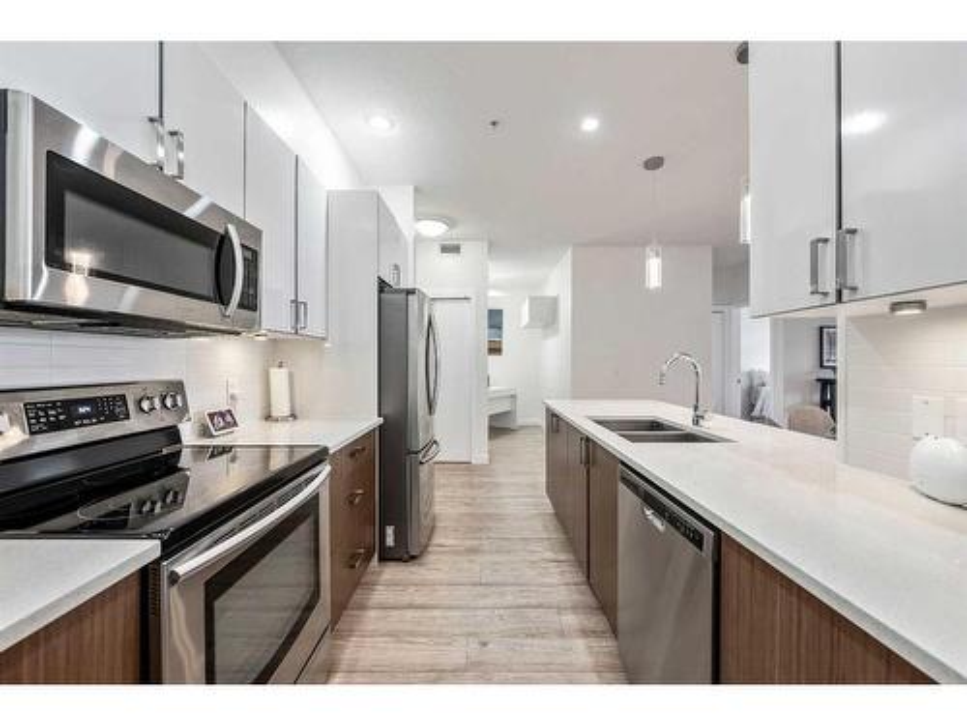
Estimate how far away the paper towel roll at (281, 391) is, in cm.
235.5
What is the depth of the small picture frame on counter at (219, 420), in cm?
185.4
